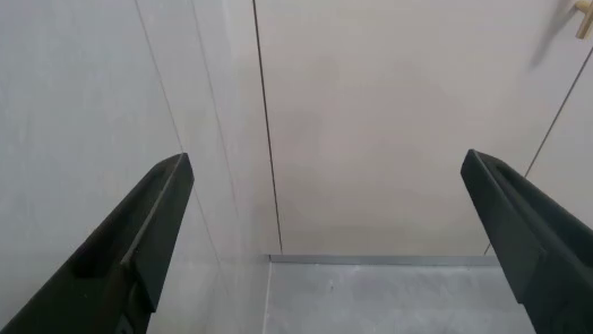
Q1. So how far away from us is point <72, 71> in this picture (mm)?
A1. about 148 millimeters

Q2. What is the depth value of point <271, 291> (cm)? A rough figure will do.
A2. about 74 centimeters

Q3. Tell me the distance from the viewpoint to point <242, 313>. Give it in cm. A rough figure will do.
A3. about 48 centimeters

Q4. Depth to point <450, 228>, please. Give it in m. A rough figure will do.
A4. about 0.65 meters

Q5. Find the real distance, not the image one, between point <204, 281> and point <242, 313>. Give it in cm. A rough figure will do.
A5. about 18 centimeters

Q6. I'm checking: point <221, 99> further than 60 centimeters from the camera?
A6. nope

